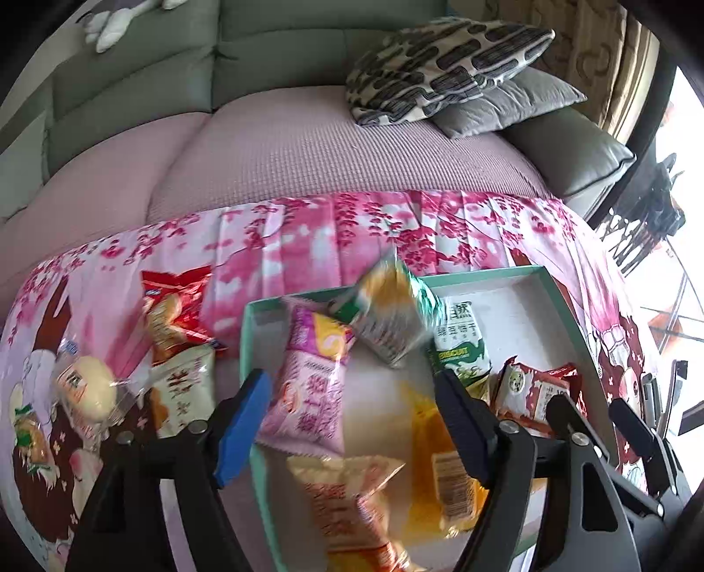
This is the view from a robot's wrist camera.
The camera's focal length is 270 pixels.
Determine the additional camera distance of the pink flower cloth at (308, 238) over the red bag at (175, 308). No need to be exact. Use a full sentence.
Seen from the camera, the pink flower cloth at (308, 238) lies further off than the red bag at (175, 308) by about 10 cm.
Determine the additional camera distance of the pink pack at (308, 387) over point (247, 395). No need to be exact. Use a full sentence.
Seen from the camera, the pink pack at (308, 387) lies further off than point (247, 395) by about 5 cm.
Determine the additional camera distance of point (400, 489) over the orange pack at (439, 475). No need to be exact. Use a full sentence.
Seen from the camera, point (400, 489) lies further off than the orange pack at (439, 475) by about 3 cm.
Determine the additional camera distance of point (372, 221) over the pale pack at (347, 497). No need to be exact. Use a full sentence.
Seen from the camera, point (372, 221) lies further off than the pale pack at (347, 497) by about 17 cm.
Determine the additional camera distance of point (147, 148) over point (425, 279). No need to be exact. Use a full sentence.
Seen from the camera, point (147, 148) lies further off than point (425, 279) by about 20 cm.
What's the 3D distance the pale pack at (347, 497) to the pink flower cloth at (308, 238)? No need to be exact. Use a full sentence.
The estimated distance from the pink flower cloth at (308, 238) to the pale pack at (347, 497) is 22 cm.
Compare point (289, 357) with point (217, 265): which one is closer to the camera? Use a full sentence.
Of point (289, 357) and point (217, 265), nearest the camera position is point (289, 357).
